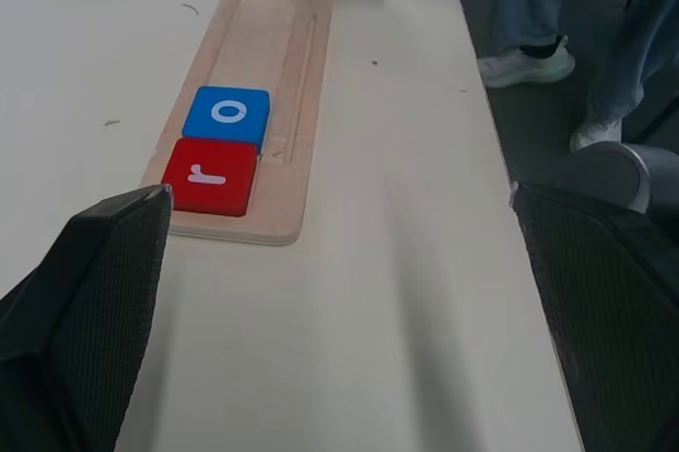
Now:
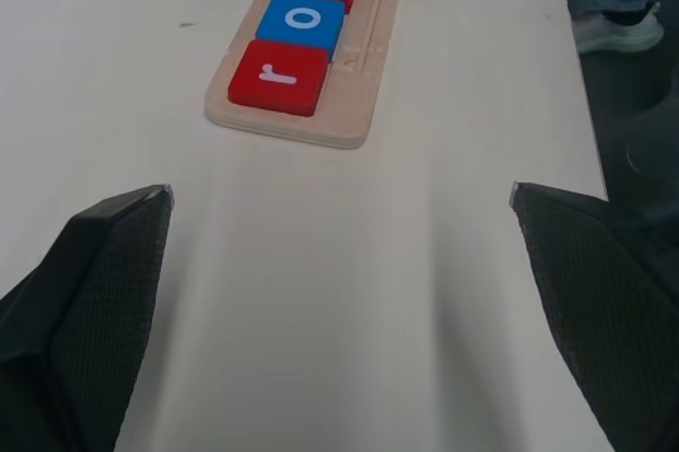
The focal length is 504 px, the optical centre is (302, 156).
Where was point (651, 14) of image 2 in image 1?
[562, 46]
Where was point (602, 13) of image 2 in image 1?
[519, 48]
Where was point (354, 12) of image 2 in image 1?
[278, 101]
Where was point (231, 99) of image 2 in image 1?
hidden
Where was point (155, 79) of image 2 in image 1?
[82, 186]
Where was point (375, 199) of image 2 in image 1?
[313, 296]
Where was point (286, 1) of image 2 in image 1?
[212, 95]
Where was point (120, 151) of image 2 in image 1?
hidden
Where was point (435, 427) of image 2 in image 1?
out of view
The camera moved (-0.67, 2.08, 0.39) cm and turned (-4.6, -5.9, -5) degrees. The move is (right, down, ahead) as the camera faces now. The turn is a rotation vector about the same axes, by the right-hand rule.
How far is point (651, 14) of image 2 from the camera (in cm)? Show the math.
In image 1: (562, 46)
Lens distortion: small
With the camera's turn undone = (562, 46) rotated by (4.6, 5.9, 5) degrees = (649, 22)
Disparity in y = 22 − 14 = 8 px, too small to triangulate
Depth ≈ 106.2 cm
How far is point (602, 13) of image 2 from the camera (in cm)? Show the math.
In image 1: (519, 48)
Lens distortion: small
With the camera's turn undone = (519, 48) rotated by (4.6, 5.9, 5) degrees = (600, 21)
Disparity in y = 21 − 13 = 8 px, too small to triangulate
Depth ≈ 107.5 cm
